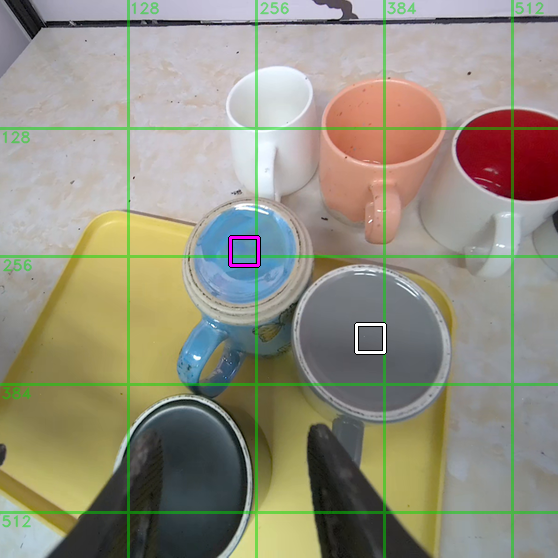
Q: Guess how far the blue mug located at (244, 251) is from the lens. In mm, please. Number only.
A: 196
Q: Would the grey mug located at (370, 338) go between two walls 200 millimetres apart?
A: yes
